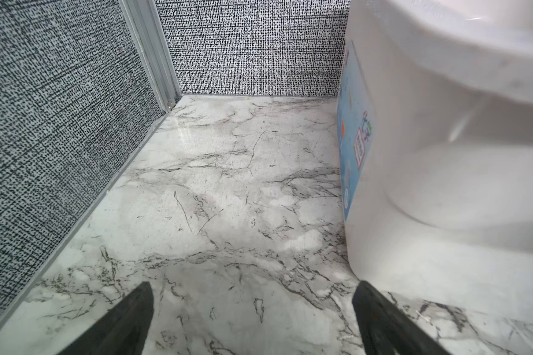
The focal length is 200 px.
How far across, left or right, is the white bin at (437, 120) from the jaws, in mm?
Should be 65 millimetres right.
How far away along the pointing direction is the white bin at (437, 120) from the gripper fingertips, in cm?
0.9 centimetres more.
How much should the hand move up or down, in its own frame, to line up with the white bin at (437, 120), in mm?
Shift 72 millimetres up.
